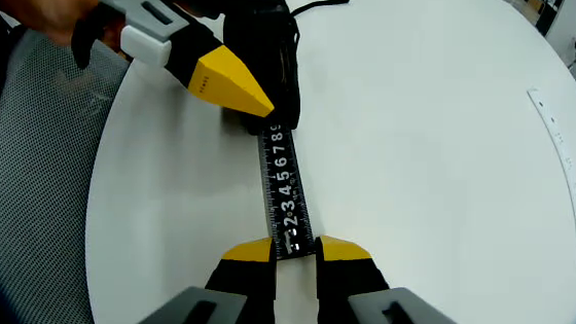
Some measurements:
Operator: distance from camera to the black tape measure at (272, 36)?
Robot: approx. 11.7 cm
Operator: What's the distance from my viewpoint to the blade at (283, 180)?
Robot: approx. 13.4 cm
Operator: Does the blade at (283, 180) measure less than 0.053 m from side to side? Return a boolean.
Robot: true
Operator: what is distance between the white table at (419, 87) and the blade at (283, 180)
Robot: approx. 15.4 cm
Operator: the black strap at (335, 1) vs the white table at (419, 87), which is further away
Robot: the black strap
